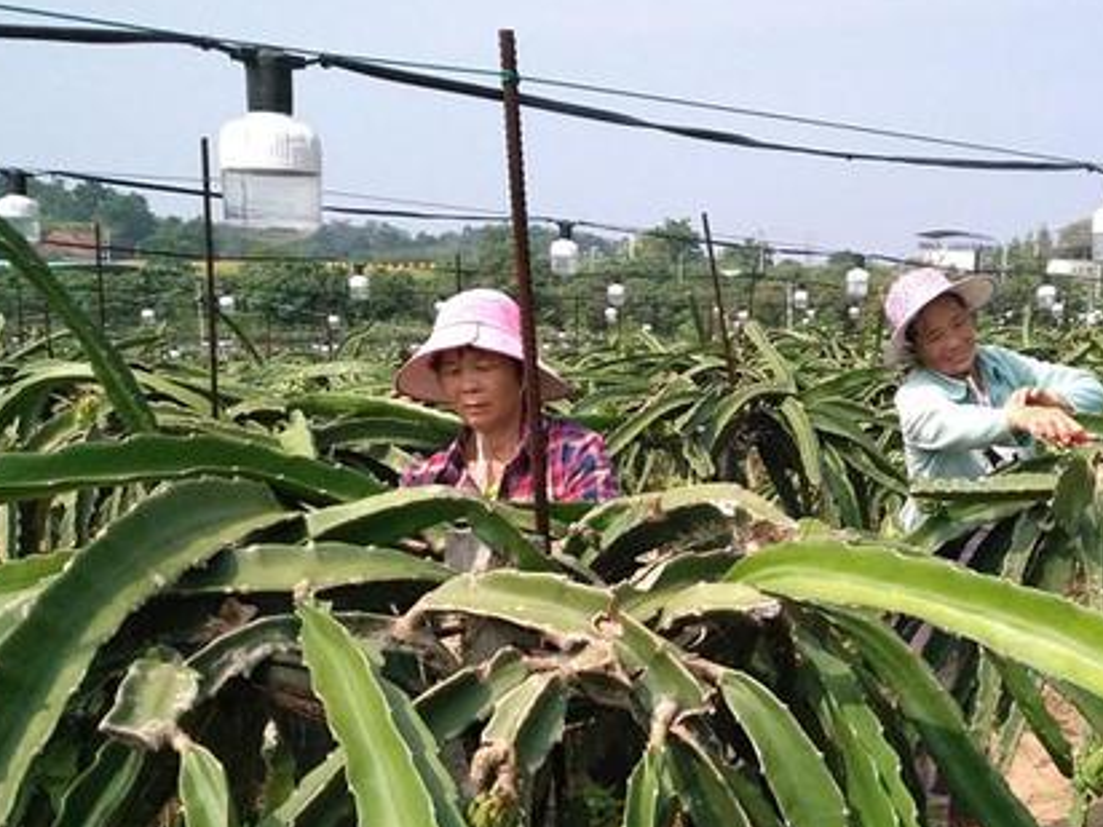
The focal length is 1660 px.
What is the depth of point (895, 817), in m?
2.143
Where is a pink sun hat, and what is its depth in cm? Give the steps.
Location: (472, 333)
Endpoints: (397, 373), (520, 335)
Size in pixels = sqrt((520 - 397)^2 + (373 - 335)^2) = 129 px
Real size ≈ 29.2 cm
Distance from the camera = focal length * real size / size in pixels = 1660 * 29.2 / 129 = 375.8 cm
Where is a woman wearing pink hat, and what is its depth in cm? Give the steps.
Location: (973, 386)
Endpoints: (887, 290), (1032, 450)
Size in pixels = sqrt((1032 - 887)^2 + (450 - 290)^2) = 216 px
Real size ≈ 57.9 cm
Distance from the camera = focal length * real size / size in pixels = 1660 * 57.9 / 216 = 445.0 cm
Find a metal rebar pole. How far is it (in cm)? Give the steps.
Location: (526, 271)
Endpoints: (504, 30), (547, 544)
Size in pixels = sqrt((547 - 504)^2 + (544 - 30)^2) = 516 px
Real size ≈ 78.3 cm
Distance from the camera = focal length * real size / size in pixels = 1660 * 78.3 / 516 = 251.9 cm
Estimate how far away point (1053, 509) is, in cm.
330.5
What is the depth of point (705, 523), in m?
2.523
